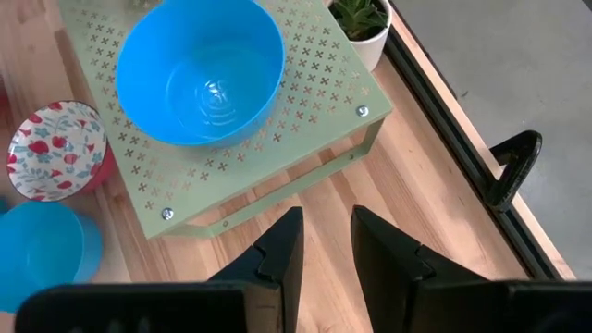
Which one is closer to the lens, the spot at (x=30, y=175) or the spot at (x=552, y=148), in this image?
spot at (x=30, y=175)
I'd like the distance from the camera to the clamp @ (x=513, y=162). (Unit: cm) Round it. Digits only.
32
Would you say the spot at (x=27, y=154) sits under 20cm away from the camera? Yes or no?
no
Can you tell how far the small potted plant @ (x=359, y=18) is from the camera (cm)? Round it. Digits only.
32
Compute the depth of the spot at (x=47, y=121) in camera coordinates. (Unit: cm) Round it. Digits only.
36
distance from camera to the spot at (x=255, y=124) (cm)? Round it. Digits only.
21
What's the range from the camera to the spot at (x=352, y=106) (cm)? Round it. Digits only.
24
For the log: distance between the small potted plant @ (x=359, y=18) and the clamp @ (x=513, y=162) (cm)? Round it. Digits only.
23
